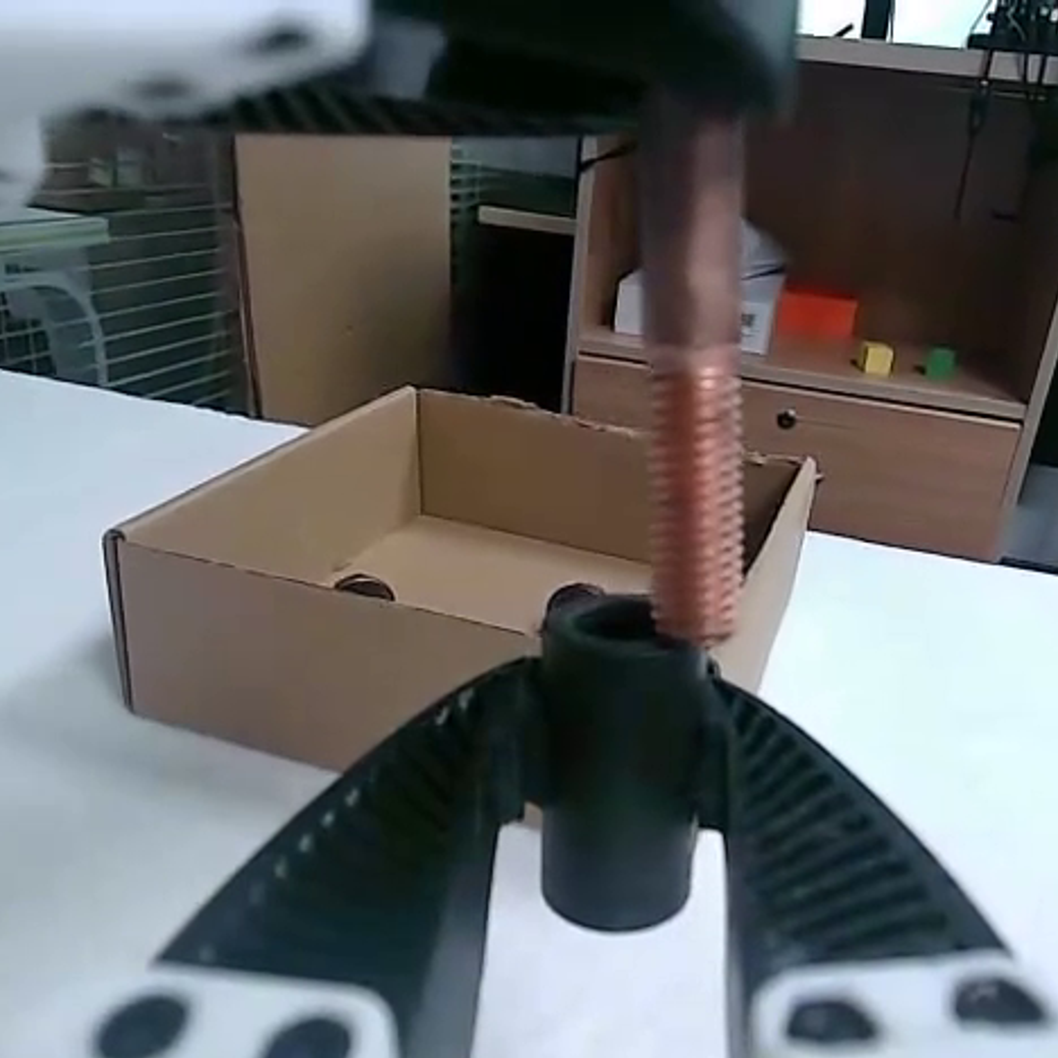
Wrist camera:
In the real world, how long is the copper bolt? 0.055 metres.
